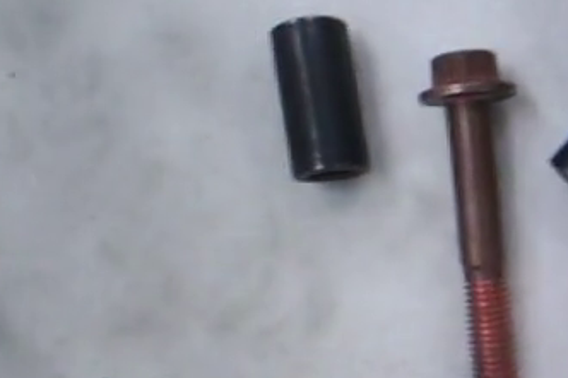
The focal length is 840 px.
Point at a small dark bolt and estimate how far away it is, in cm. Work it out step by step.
Location: (469, 86)
Edge pixels: (467, 50), (470, 344)
Size in the image = sqrt((470 - 467)^2 + (344 - 50)^2) = 294 px
Actual size ≈ 6.2 cm
Distance = focal length * actual size / size in the image = 840 * 6.2 / 294 = 17.7 cm
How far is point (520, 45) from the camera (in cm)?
18.5
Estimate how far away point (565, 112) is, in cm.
18.2
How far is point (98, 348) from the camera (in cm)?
21.6
